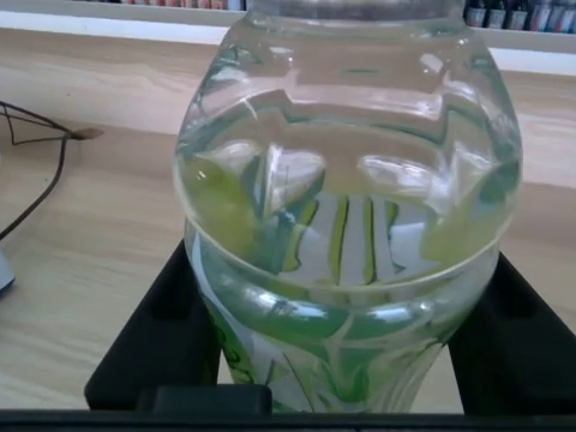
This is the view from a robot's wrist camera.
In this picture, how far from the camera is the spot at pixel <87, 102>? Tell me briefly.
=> It's about 61.6 centimetres away.
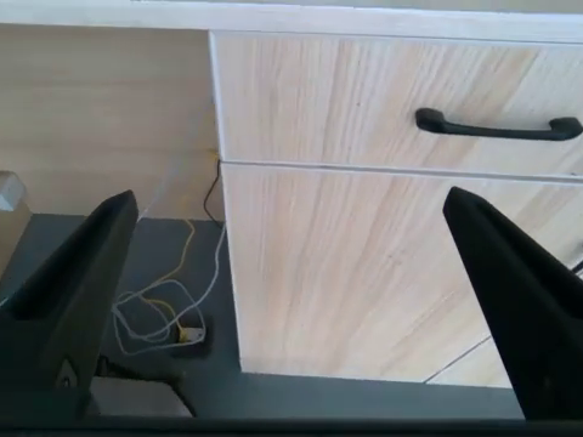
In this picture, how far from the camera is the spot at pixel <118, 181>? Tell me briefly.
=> It's about 112.8 centimetres away.
